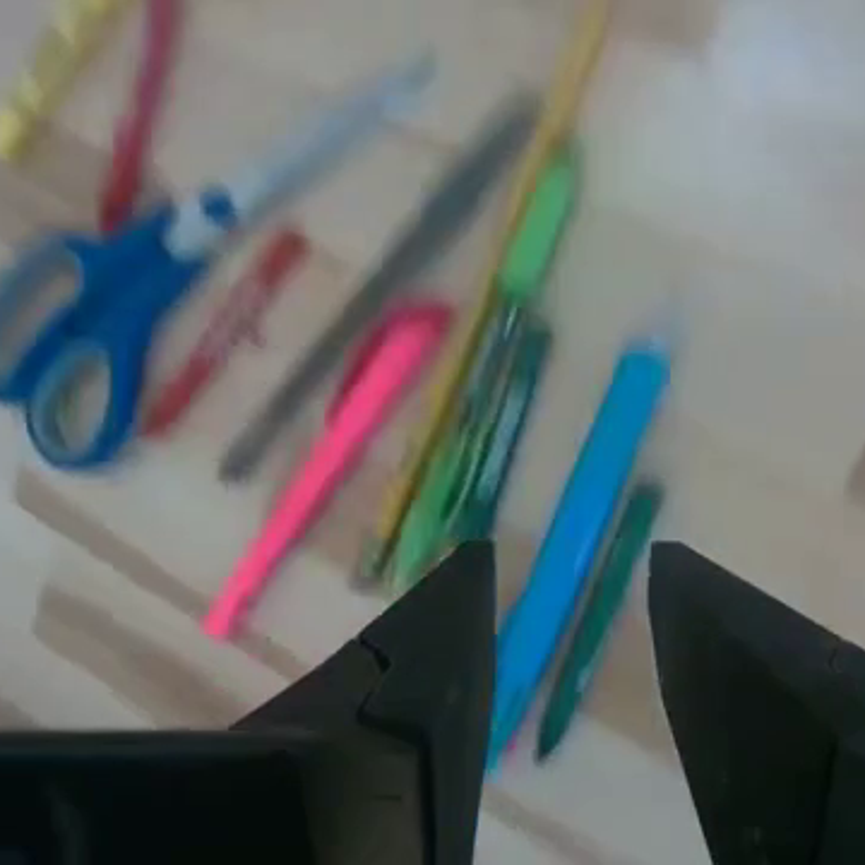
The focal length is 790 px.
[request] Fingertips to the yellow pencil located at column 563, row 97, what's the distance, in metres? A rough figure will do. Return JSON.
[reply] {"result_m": 0.15}
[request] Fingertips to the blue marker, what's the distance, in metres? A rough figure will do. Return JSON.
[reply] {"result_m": 0.12}
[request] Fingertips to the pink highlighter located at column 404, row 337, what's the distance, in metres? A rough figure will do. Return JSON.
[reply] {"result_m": 0.13}
